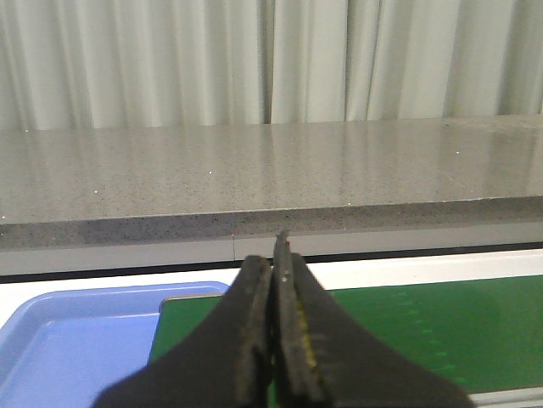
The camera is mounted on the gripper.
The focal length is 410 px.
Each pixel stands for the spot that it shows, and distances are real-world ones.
Input: dist pixel [402, 187] to pixel [317, 265]?
Output: Roughly 19.3 centimetres
Input: Is pixel [403, 198] located more distant from the camera compared to pixel [75, 115]?
Output: No
Input: Determine whether pixel [440, 325] is positioned at a distance of less than 16 centimetres from the camera.
Output: No
Input: From the viewpoint of this shot, is pixel [224, 71] under 190 centimetres away?
Output: Yes
Input: Say whether pixel [402, 187] is located less than 100 centimetres from the camera that shot this.
Output: Yes
Input: At what distance from the camera does pixel [528, 326] appear?
Output: Roughly 39.0 centimetres
Input: What distance is pixel [317, 265] from the camera at?
Output: Roughly 64.1 centimetres
Input: Length of the straight line joining pixel [224, 71] and pixel [440, 325]?
Output: Roughly 96.4 centimetres
